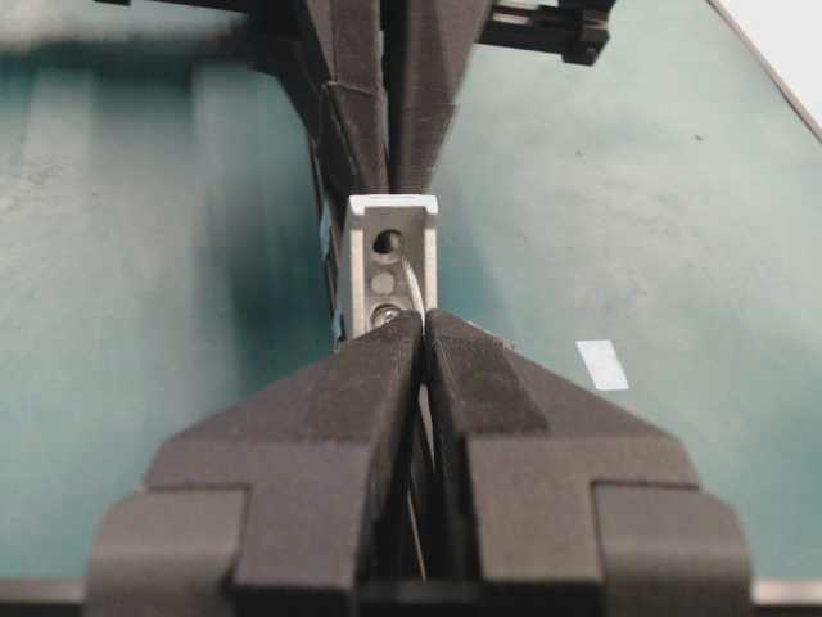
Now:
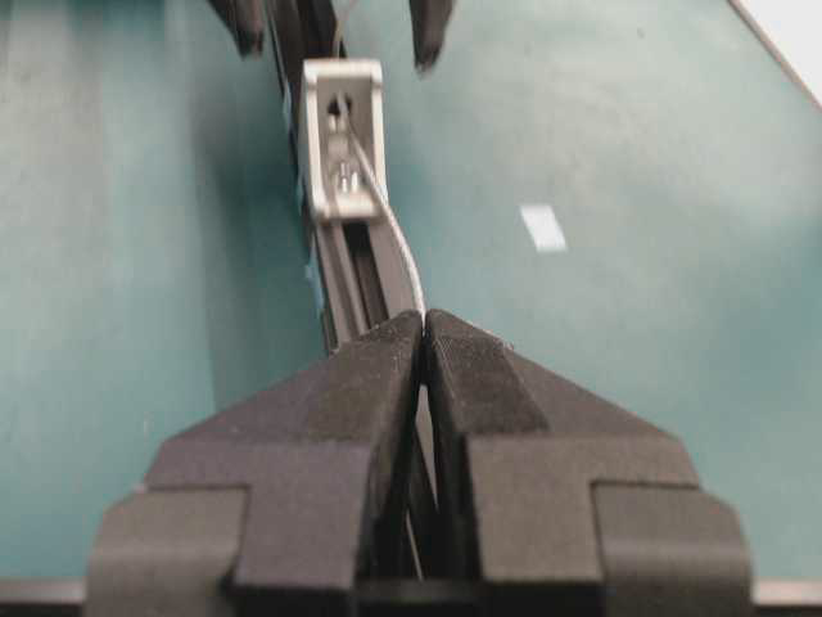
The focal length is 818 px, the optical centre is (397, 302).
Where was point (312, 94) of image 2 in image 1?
[358, 226]
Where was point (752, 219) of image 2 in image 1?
out of view
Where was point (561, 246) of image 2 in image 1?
[623, 384]
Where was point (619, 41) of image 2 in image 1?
[676, 147]
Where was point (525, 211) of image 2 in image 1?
[584, 347]
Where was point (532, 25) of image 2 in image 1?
[582, 127]
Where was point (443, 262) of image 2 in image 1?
hidden
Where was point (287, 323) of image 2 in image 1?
hidden
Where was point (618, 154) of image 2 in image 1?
[680, 276]
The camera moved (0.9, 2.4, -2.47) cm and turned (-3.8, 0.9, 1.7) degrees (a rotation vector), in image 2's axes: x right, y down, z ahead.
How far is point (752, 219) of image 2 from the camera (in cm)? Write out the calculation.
Match in image 1: out of view, so can't triangulate
Depth by eye ~ 27.9 cm
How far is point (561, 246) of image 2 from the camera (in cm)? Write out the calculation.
Match in image 1: (623, 384)
Lens distortion: small
With the camera's turn undone = (623, 384) rotated by (3.8, -0.9, -1.7) degrees = (610, 323)
Parallax in y = 323 - 246 = 77 px
Pixels from centre = 323 - 302 = 21 px
Depth = (focal length * move down - pixels from centre * move ahead) / parallax = (818 * 2.4 - 21 * (-2.47)) / 77 = (1963.2 - (-51.87)) / 77 = 2015.07 / 77 = 26.2 cm
